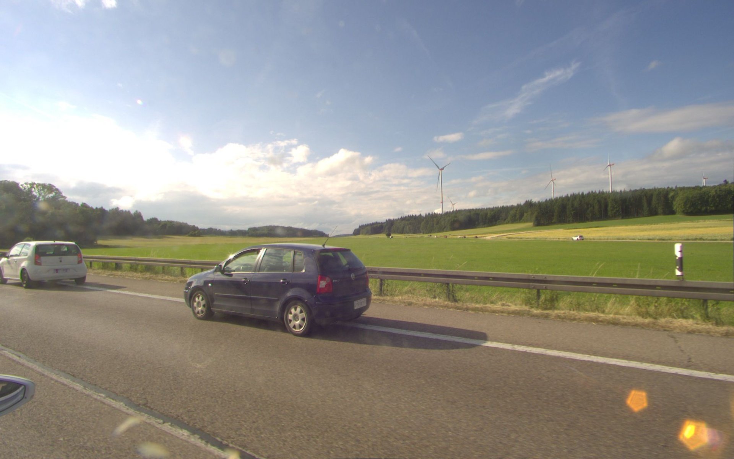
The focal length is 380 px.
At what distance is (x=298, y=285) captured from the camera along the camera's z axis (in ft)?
19.3

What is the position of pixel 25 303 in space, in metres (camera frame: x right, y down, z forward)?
(-8.03, 1.52, 8.81)

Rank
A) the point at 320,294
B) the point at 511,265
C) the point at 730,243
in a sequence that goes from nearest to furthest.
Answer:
the point at 320,294 → the point at 511,265 → the point at 730,243

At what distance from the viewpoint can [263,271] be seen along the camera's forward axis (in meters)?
6.28

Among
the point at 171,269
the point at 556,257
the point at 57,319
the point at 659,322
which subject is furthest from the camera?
the point at 556,257

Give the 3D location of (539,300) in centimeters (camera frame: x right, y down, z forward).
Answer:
(364, 130, 791)

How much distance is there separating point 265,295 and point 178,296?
523 cm

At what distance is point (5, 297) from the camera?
32.4ft

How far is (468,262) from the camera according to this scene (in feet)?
168

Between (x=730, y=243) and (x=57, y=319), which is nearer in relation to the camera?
(x=57, y=319)

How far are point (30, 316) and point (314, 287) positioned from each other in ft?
19.7

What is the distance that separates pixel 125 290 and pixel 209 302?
6.07 metres

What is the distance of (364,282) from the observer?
6.40m

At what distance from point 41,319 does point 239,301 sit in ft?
12.8

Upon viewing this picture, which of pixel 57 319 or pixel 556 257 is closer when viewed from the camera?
pixel 57 319

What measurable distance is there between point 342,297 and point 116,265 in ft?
55.7

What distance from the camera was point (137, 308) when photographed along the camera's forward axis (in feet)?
27.2

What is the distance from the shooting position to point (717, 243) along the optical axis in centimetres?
7684

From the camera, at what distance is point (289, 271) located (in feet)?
22.8

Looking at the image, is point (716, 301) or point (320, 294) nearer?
point (320, 294)

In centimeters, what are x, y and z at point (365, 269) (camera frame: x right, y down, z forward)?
(-4, 56, 651)

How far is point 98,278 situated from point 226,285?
1137 centimetres

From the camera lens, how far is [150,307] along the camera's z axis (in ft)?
27.7
